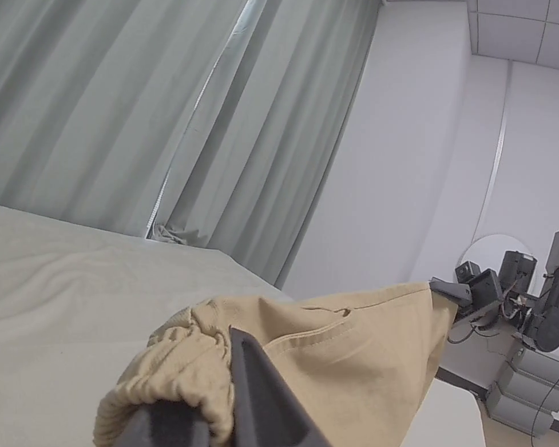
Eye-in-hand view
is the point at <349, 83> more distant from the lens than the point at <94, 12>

yes

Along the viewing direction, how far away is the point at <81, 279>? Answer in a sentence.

The camera sees the point at <81, 279> at a depth of 2.1 feet.

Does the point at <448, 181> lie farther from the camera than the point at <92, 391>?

yes

